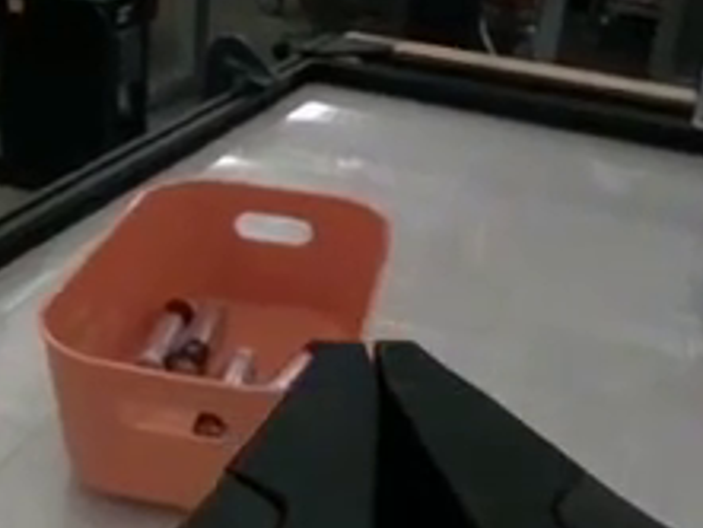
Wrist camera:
Prompt: Judging from the image, how far is pixel (58, 256) from pixel (243, 20) in mm?
Response: 3568 mm

Prompt: Estimate depth: pixel (688, 427). I need it in mm.
Response: 422 mm

Prompt: Identify whichever of pixel (90, 141) and pixel (198, 271) lies farther from the camera.
Response: pixel (90, 141)

Prompt: Give me the range from the camera to pixel (58, 256). I need it in mm.
Response: 502 mm

Prompt: Is the separation between pixel (97, 141) and the camera under 1000 mm? Yes or no?
Response: no

Prompt: In this photo, does pixel (243, 20) lie less than 7700 mm from the point the shot was taken from? Yes or no?
Response: yes

Prompt: Between pixel (97, 141) and pixel (198, 271), what's the distance in mm?
Response: 2248 mm

Prompt: Any idea how far pixel (507, 516) is from pixel (688, 427) in mm?
Response: 376 mm

